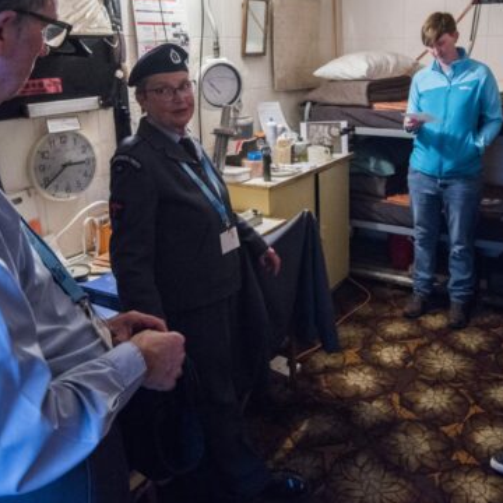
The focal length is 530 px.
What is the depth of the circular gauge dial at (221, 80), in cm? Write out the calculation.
Endpoints: (221, 58), (221, 108)
Actual size ≈ 30.9 cm
Size in the image = 108 - 58 = 50 px
Depth = focal length * actual size / size in the image = 530 * 30.9 / 50 = 327.5 cm
